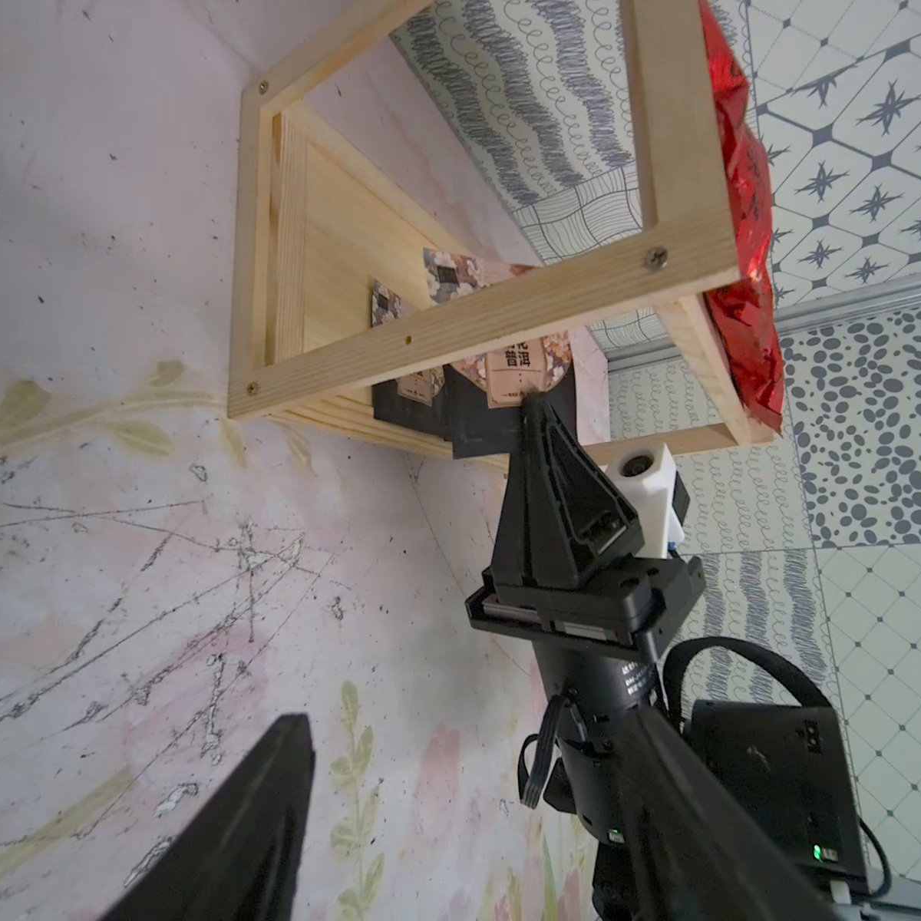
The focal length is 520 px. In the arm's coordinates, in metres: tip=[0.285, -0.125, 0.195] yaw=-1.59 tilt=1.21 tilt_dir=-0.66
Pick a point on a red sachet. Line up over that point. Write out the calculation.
Red sachet: at (739, 305)
Spot straight below the gripper: (49, 707)
Gap right in the image: about 0.162 m
Gap up in the image: about 0.166 m
Image right, in the arm's axes = (cos(yaw), sin(yaw)) = (cos(-1.59), sin(-1.59)) = (-0.019, -1.000)
Image up, in the arm's axes = (-sin(yaw), cos(yaw)) = (1.000, -0.019)
Move = gap right * image right + gap up * image up = 0.162 * (-0.019, -1.000) + 0.166 * (1.000, -0.019) = (0.163, -0.165) m
Target = tip + move = (0.285, -0.125) + (0.163, -0.165) = (0.448, -0.290) m
Length of the move = sqrt(0.163^2 + (-0.165)^2) = 0.232 m
Already lined up (within 0.02 m)? 0.232 >= 0.02, so no
